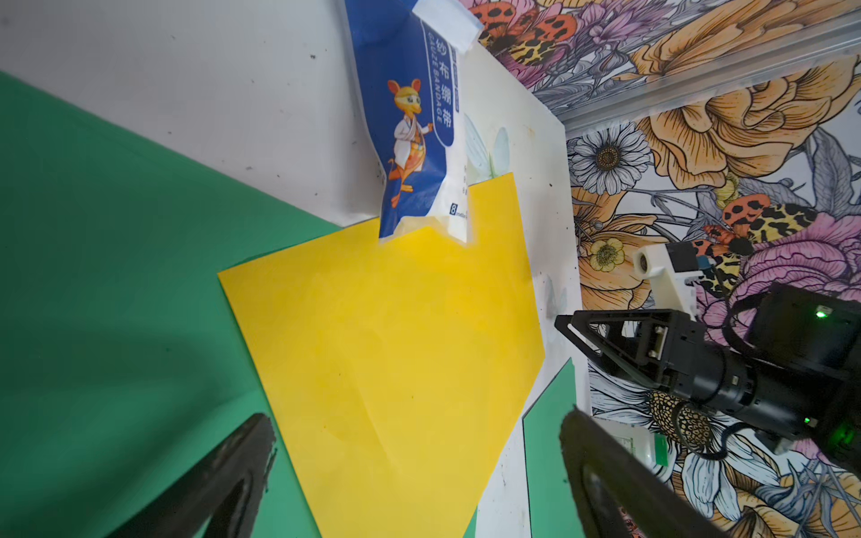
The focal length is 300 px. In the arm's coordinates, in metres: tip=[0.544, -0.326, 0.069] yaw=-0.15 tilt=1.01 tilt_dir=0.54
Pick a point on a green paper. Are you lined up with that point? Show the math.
Green paper: at (554, 520)
Going straight down, the gripper lands at: (321, 394)
Offset right in the image ≈ 0.311 m
Offset up in the image ≈ -0.205 m
Image right, in the arm's axes = (cos(yaw), sin(yaw)) = (cos(-0.15), sin(-0.15)) = (0.989, -0.149)
Image up, in the arm's axes = (-sin(yaw), cos(yaw)) = (0.149, 0.989)
Move = offset right × image right + offset up × image up = 0.311 × (0.989, -0.149) + (-0.205) × (0.149, 0.989) = (0.277, -0.249) m
New position = tip + move = (0.544, -0.326) + (0.277, -0.249) = (0.821, -0.575) m
Length of the move = √(0.277² + (-0.249)²) = 0.372 m
Lined up (within 0.02 m)? 0.372 ≥ 0.02, so no
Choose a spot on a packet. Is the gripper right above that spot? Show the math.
Packet: at (405, 58)
Going straight down, the gripper lands at: (321, 394)
Offset right in the image ≈ 0.020 m
Offset up in the image ≈ 0.144 m
Image right, in the arm's axes = (cos(yaw), sin(yaw)) = (cos(-0.15), sin(-0.15)) = (0.989, -0.149)
Image up, in the arm's axes = (-sin(yaw), cos(yaw)) = (0.149, 0.989)
Move = offset right × image right + offset up × image up = 0.020 × (0.989, -0.149) + 0.144 × (0.149, 0.989) = (0.041, 0.139) m
New position = tip + move = (0.544, -0.326) + (0.041, 0.139) = (0.585, -0.187) m
Length of the move = √(0.041² + 0.139²) = 0.145 m
Lined up (within 0.02 m)? 0.145 ≥ 0.02, so no
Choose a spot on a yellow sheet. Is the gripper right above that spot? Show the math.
Yellow sheet: at (393, 335)
Going straight down, the gripper lands at: (321, 394)
Offset right in the image ≈ 0.044 m
Offset up in the image ≈ 0.020 m
Image right, in the arm's axes = (cos(yaw), sin(yaw)) = (cos(-0.15), sin(-0.15)) = (0.989, -0.149)
Image up, in the arm's axes = (-sin(yaw), cos(yaw)) = (0.149, 0.989)
Move = offset right × image right + offset up × image up = 0.044 × (0.989, -0.149) + 0.020 × (0.149, 0.989) = (0.046, 0.013) m
New position = tip + move = (0.544, -0.326) + (0.046, 0.013) = (0.590, -0.313) m
Length of the move = √(0.046² + 0.013²) = 0.048 m
Lined up (within 0.02 m)? 0.048 ≥ 0.02, so no
